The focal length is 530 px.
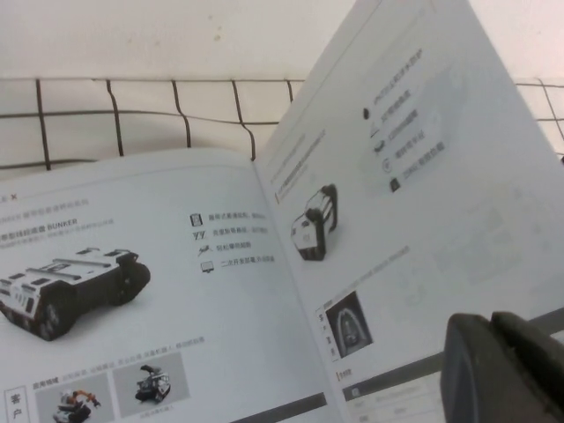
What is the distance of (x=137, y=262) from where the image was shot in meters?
0.355

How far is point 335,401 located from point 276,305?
7.5 centimetres

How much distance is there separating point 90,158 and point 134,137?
1.44 inches

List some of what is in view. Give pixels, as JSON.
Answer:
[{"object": "raised page", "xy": [423, 176]}]

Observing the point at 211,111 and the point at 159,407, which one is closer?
the point at 159,407

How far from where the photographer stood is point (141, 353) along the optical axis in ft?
1.076

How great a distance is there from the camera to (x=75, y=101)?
39.8 centimetres

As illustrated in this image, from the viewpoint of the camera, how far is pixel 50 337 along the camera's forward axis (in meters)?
0.325

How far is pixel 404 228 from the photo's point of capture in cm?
28.8

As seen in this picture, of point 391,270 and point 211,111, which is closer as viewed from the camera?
point 391,270

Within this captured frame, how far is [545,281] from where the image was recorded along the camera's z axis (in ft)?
0.717

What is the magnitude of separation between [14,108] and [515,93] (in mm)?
329

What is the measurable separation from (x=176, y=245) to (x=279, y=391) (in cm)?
11.9

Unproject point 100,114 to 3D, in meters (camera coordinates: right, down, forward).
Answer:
(-0.136, -0.079, 0.406)

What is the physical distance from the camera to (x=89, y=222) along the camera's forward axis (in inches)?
14.16

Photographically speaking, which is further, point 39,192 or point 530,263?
point 39,192

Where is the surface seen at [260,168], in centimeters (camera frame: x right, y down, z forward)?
(-1.5, -3.9, 42.1)

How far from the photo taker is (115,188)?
14.73 inches
